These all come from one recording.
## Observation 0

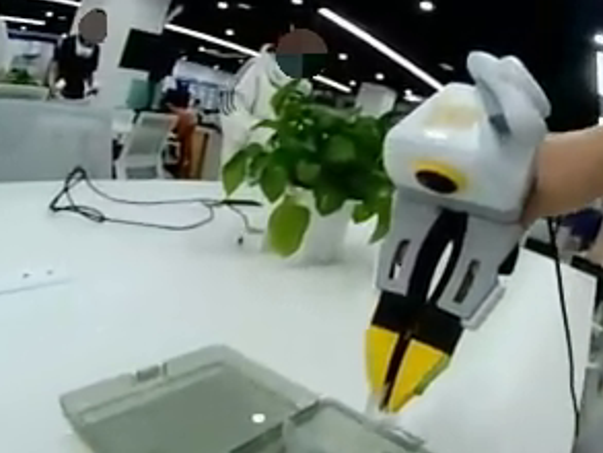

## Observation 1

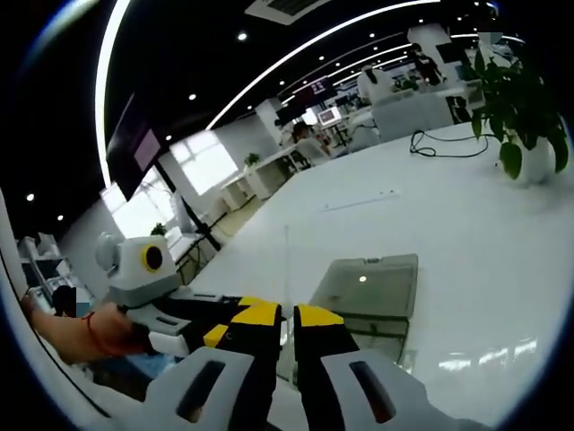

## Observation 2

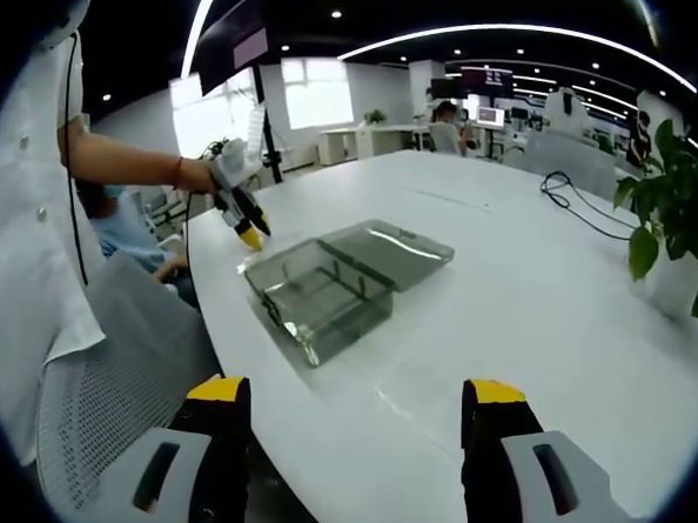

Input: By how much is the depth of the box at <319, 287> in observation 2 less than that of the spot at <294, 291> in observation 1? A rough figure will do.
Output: 0.05 m
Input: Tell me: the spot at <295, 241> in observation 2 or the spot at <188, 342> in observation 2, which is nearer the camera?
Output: the spot at <188, 342> in observation 2
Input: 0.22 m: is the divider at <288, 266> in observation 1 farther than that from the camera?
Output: yes
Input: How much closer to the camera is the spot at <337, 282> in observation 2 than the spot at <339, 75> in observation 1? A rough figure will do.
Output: 4.57 m
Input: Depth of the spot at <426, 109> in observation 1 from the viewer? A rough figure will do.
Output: roughly 0.73 m
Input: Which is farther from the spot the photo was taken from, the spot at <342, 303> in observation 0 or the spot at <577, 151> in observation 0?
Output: the spot at <342, 303> in observation 0
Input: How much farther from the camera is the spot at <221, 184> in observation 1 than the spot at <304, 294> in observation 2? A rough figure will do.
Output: 5.01 m
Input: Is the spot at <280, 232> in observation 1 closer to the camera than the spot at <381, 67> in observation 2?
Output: yes
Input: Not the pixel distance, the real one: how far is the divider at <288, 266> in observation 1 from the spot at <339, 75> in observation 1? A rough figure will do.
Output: roughly 6.91 m
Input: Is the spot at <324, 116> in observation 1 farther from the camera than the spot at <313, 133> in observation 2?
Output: no
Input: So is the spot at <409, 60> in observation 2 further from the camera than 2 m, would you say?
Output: yes
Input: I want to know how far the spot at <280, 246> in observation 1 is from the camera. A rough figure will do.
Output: roughly 0.59 m
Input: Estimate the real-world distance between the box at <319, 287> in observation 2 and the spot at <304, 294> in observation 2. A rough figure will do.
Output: roughly 0.02 m
